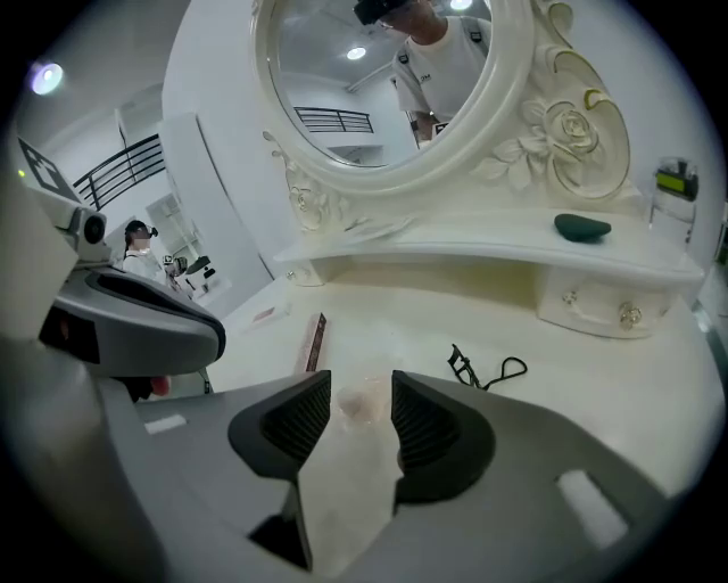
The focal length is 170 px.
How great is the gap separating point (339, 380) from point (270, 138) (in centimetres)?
55.3

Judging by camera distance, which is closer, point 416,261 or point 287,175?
point 416,261

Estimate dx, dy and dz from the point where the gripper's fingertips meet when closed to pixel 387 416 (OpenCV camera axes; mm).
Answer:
(31, 59, 22)

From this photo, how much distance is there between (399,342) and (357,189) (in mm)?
272

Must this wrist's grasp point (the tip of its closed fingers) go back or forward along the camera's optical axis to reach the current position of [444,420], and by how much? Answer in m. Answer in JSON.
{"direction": "back", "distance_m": 0.044}

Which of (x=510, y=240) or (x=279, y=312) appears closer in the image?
(x=510, y=240)

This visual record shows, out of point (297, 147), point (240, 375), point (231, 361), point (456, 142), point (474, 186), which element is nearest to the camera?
point (456, 142)

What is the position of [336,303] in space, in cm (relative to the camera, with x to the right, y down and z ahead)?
(-4.3, 3.0, 31.3)

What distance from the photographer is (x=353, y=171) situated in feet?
0.926

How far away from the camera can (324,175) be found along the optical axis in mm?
317

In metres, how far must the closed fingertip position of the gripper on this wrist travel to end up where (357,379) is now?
0.078

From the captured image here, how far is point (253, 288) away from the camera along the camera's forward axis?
1024 mm

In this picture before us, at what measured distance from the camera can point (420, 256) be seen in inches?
12.77

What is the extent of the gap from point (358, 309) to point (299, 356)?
117 mm

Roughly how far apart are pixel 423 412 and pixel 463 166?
271 millimetres

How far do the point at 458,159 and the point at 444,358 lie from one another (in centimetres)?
24.1

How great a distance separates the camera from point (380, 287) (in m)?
0.306

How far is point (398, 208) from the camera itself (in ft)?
0.923

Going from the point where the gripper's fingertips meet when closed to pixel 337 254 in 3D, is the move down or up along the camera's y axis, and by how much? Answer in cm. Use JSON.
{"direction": "up", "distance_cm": 10.7}

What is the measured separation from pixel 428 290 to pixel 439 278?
36 millimetres

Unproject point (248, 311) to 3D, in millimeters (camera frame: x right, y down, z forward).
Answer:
(-312, 68, 432)

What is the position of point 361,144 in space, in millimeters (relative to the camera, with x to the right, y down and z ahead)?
(46, -4028, 4015)

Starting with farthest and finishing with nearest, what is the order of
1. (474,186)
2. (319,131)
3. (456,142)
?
(319,131) > (474,186) > (456,142)

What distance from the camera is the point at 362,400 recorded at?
0.488ft

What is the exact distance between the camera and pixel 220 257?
85.8 centimetres

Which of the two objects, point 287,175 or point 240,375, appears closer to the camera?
point 240,375

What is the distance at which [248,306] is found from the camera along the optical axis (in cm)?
46.3
